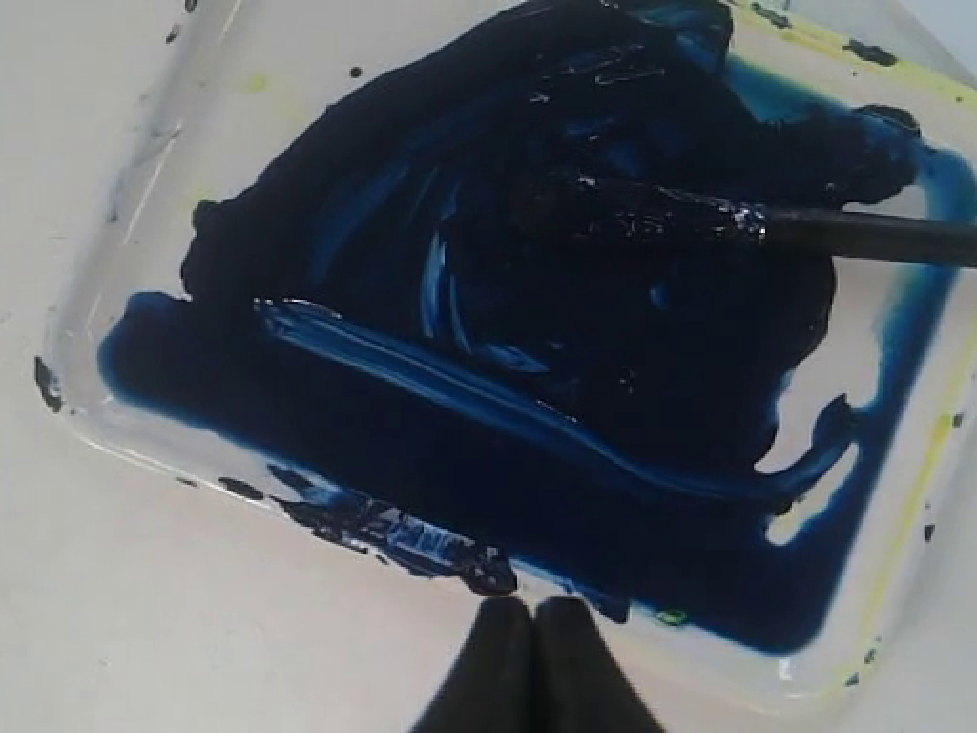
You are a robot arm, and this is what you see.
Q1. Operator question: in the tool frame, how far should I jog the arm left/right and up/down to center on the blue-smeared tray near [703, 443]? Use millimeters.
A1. right: 54mm and down: 36mm

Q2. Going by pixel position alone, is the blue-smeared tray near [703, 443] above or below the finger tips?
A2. above

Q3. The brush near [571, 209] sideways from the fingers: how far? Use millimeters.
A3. right: 14mm

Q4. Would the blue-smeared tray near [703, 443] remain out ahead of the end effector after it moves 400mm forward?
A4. no

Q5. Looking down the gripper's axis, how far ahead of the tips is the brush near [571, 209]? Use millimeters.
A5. 190mm

